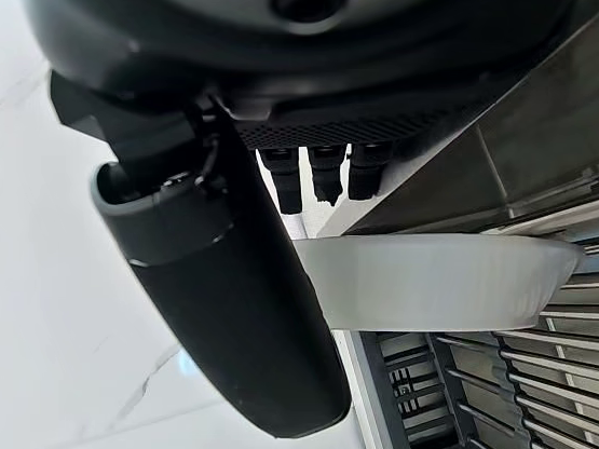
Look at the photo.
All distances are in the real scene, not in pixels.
> What is the distance between point (208, 347) and point (254, 379), measured point to point?
0.6 inches
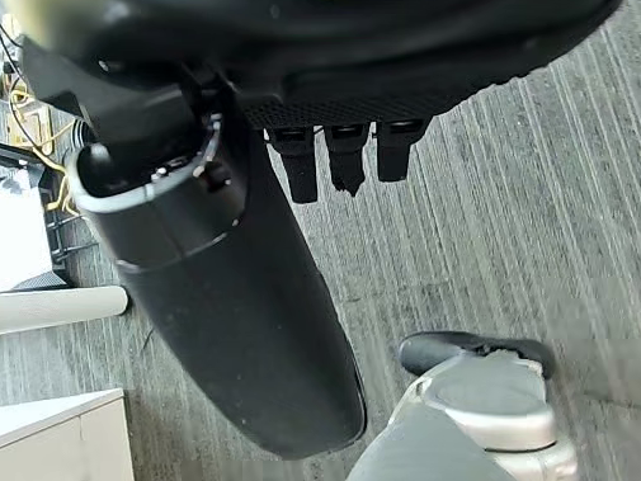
> What is the distance between point (179, 447) and point (447, 174), measured point to point?
28.4 inches
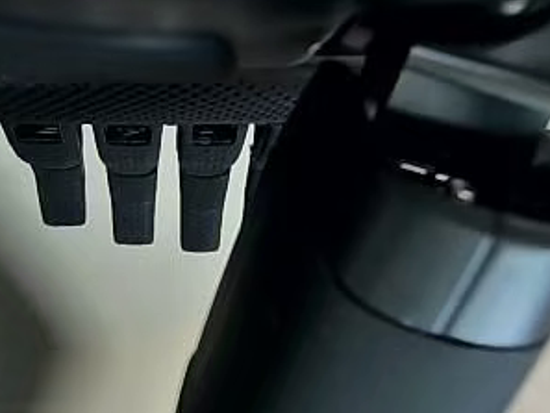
> What is the distance between point (462, 402) and point (269, 25), measured point to point?
2.0 inches
